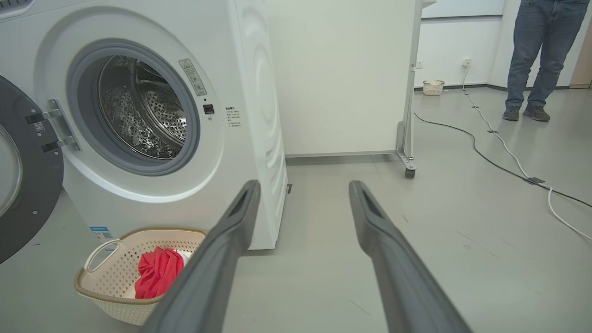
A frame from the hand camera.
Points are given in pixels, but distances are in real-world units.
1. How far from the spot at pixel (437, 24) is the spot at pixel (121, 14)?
Around 3478 mm.
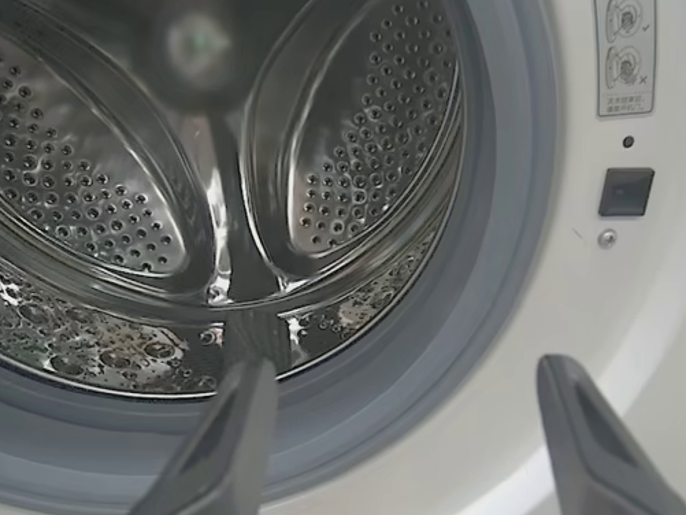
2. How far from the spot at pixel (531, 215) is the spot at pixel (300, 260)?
Around 410 mm.
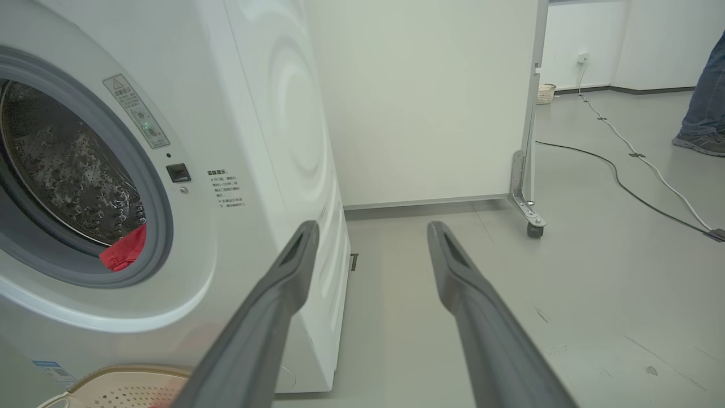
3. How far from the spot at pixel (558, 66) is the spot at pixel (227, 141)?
Around 3491 mm.
